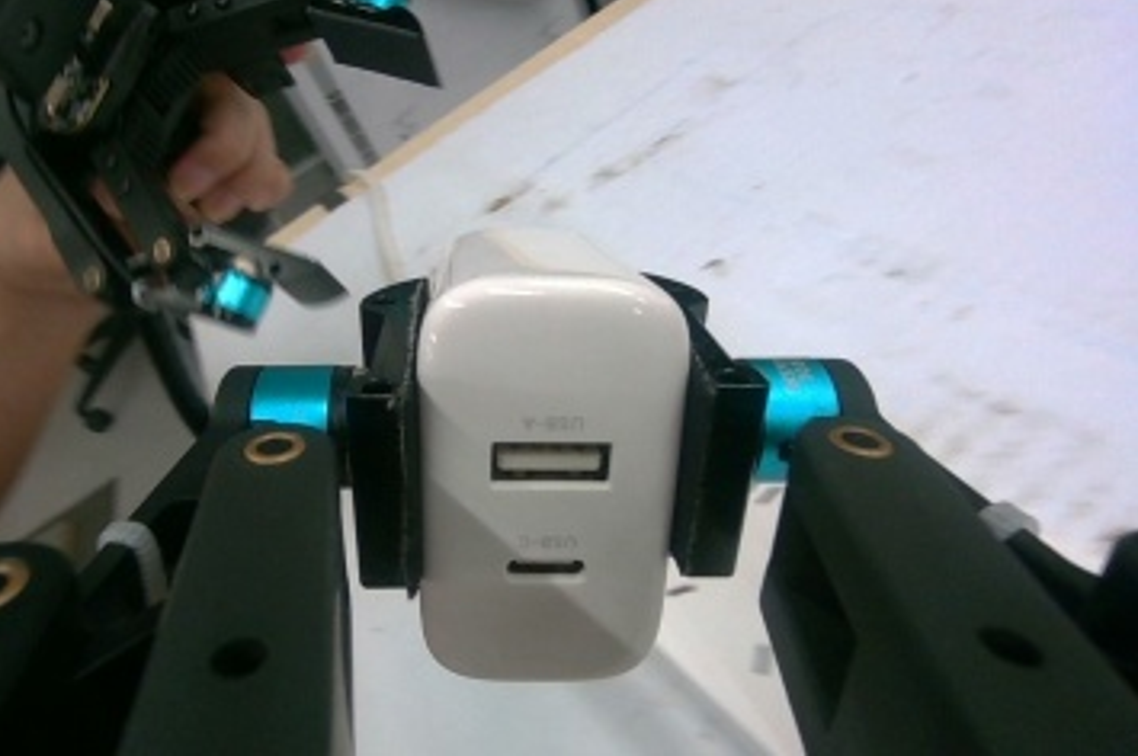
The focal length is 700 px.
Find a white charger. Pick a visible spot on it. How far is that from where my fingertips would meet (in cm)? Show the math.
Where the fingertips would meet: at (525, 411), depth ≈ 11.2 cm
White charger: at (552, 334), depth ≈ 8.4 cm
Forward = object depth − fingertip depth = 8.4 − 11.2 = -2.8 cm
Right of the fingertips ≈ 0.1 cm
Down from the fingertips ≈ -1.1 cm
Distance = √(forward² + right² + down²) = √((-2.8)² + 0.1² + (-1.1)²) = 3.0 cm
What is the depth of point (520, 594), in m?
0.095
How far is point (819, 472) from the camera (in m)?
0.073
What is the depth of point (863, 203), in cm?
31.2
